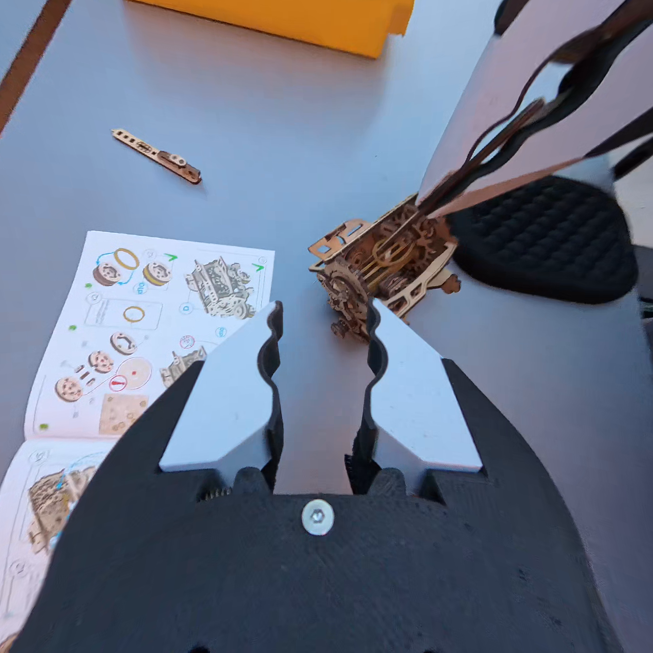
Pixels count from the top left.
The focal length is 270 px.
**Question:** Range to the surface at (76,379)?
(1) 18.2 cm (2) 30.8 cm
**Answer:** (1) 18.2 cm

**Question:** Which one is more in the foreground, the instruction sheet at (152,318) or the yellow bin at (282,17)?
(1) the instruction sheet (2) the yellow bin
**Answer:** (1) the instruction sheet

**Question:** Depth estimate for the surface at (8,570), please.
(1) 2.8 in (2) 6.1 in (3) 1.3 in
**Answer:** (2) 6.1 in

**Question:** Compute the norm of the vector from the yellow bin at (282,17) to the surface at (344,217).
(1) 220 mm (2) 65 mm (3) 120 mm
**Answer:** (1) 220 mm

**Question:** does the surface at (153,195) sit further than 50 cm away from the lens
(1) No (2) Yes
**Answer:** (1) No

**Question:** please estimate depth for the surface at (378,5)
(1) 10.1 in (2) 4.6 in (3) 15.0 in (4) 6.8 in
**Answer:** (1) 10.1 in

